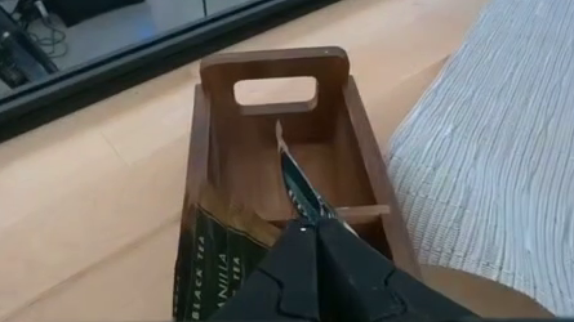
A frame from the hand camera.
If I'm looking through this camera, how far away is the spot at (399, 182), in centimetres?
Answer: 21.6
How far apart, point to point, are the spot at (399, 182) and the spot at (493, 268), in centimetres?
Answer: 5.9
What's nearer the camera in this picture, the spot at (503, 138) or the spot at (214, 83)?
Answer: spot at (214, 83)
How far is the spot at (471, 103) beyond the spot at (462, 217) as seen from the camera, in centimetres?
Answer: 6.3
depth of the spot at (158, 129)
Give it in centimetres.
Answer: 24.5
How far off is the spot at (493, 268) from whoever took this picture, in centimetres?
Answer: 17.8
